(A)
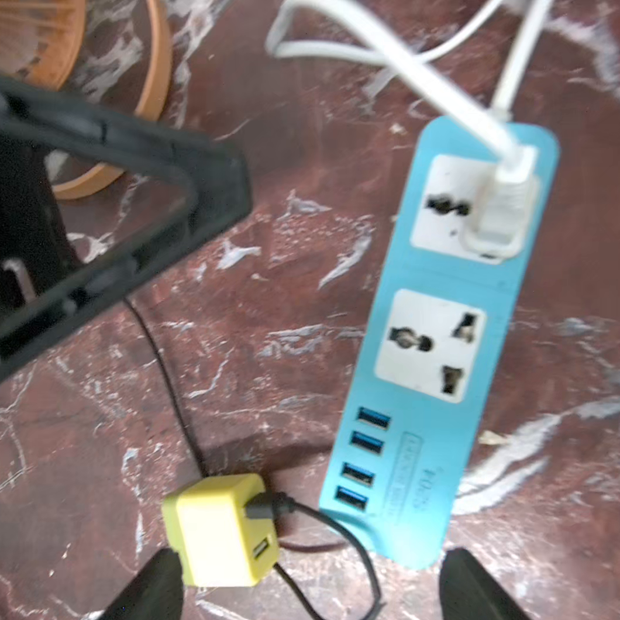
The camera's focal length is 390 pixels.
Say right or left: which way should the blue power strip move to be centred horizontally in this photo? Left.
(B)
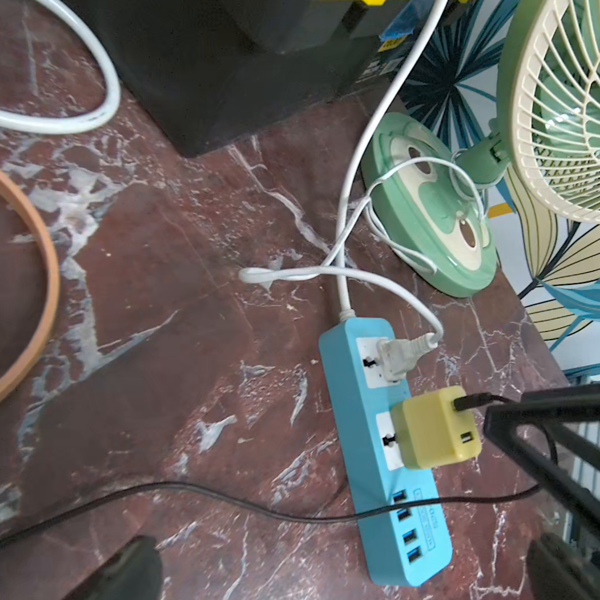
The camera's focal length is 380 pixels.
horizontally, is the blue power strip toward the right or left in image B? Right.
